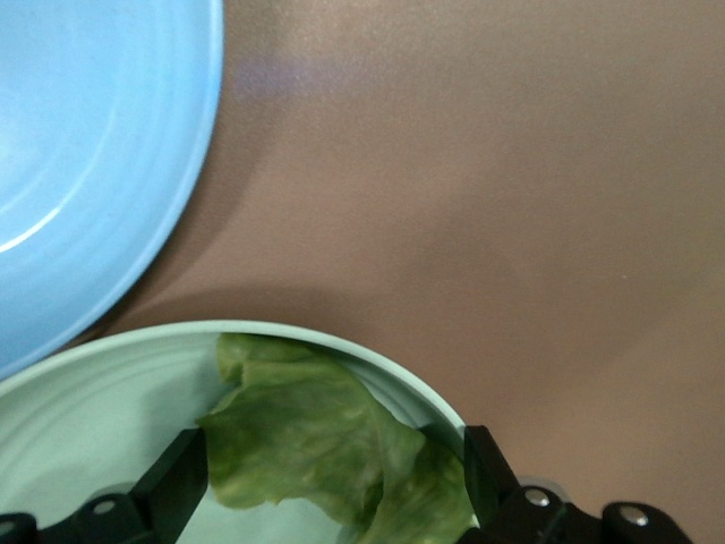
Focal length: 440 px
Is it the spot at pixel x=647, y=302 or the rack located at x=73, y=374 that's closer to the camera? rack not found
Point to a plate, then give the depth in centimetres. x=80, y=421, 13.7 cm
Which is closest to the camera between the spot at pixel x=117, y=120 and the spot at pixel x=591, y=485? the spot at pixel x=117, y=120
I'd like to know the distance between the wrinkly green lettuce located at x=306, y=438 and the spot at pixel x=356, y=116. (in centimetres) 10.3 cm
